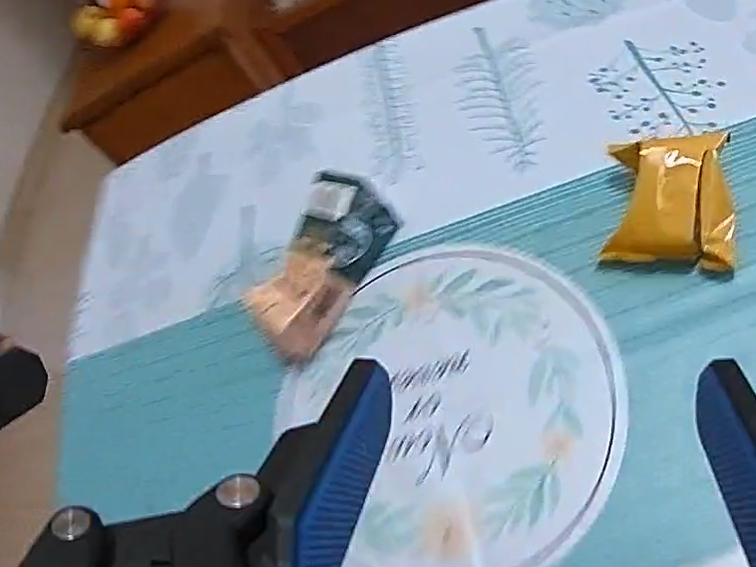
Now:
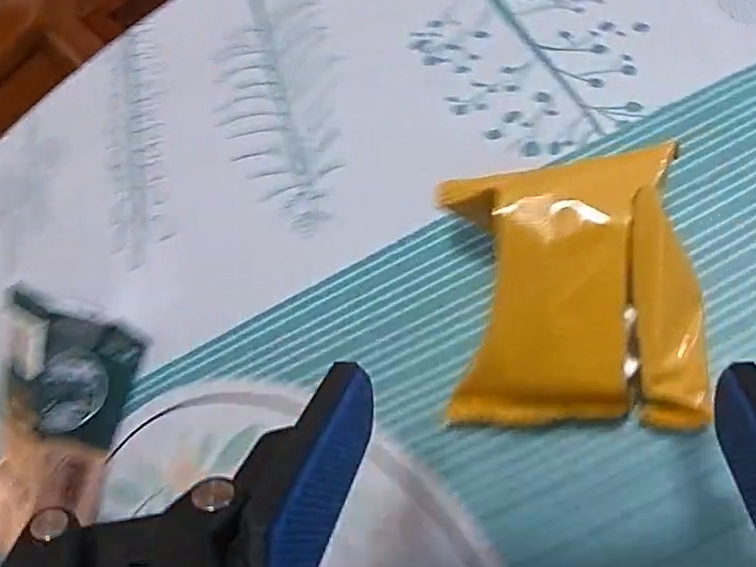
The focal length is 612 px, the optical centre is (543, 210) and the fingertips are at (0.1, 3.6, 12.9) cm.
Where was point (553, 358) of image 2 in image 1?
[657, 227]
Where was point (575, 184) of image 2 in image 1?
[677, 145]
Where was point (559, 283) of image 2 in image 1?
[665, 187]
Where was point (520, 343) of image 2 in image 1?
[642, 219]
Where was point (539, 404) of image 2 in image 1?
[647, 252]
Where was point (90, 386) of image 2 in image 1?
[359, 241]
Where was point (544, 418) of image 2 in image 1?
[649, 260]
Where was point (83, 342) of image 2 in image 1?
[367, 211]
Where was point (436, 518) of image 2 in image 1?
[581, 314]
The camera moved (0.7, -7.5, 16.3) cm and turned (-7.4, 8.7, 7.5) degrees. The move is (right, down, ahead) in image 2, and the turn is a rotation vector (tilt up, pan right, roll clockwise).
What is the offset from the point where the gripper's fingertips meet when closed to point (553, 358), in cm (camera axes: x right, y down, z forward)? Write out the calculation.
Match in image 1: (657, 227)
Lens distortion: small
Without the rotation = (657, 227) rotated by (7.4, -8.7, -7.5) degrees = (559, 139)
Disparity in y = 139 - 358 = -219 px
Pixels from centre = 139 - 210 = -71 px
Depth = (focal length × move down - pixels from centre × move ahead) / disparity = (612 × (-7.5) - (-71) × 16.3) / (-219) = (-4590 - (-1157.3)) / (-219) = -3432.7 / (-219) = 15.7 cm
Right of the camera = (x - centre x) × depth / focal length = (553 - 543) × 15.7 / 612 = 0.3 cm
Down from the camera = (y - centre y) × depth / focal length = (358 - 210) × 15.7 / 612 = 3.8 cm
From the fingertips = (right, down, depth) - fingertips = (0.3, 3.8, 15.7) - (0.1, 3.6, 12.9) = (0.2, 0.2, 2.8) cm
Between the fingers? no
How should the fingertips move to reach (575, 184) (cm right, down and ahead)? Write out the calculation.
Match in image 1: (677, 145)
Lens distortion: small
Without the rotation = (677, 145) rotated by (7.4, -8.7, -7.5) degrees = (569, 55)
Disparity in y = 55 - 184 = -129 px
Pixels from centre = 55 - 210 = -155 px
Depth = (focal length × move down - pixels from centre × move ahead) / disparity = (612 × (-7.5) - (-155) × 16.3) / (-129) = (-4590 - (-2526.5)) / (-129) = -2063.5 / (-129) = 16.0 cm
Right of the camera = (x - centre x) × depth / focal length = (575 - 543) × 16.0 / 612 = 0.8 cm
Down from the camera = (y - centre y) × depth / focal length = (184 - 210) × 16.0 / 612 = -0.7 cm
From the fingertips = (right, down, depth) - fingertips = (0.8, -0.7, 16.0) - (0.1, 3.6, 12.9) = (0.7, -4.3, 3.1) cm
Between the fingers? no
